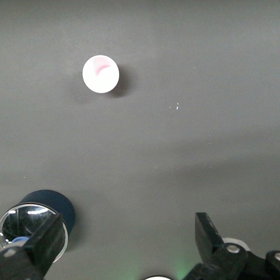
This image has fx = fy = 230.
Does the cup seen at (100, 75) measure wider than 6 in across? No.
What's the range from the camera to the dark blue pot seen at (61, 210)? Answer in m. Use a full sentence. From the viewpoint of this photo, the dark blue pot seen at (61, 210) is 0.584 m away.
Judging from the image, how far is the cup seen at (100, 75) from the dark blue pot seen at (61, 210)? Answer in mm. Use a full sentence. The estimated distance from the dark blue pot seen at (61, 210) to the cup seen at (100, 75) is 357 mm.
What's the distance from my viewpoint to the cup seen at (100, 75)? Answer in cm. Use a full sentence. The distance from the camera to the cup seen at (100, 75) is 51.4 cm.
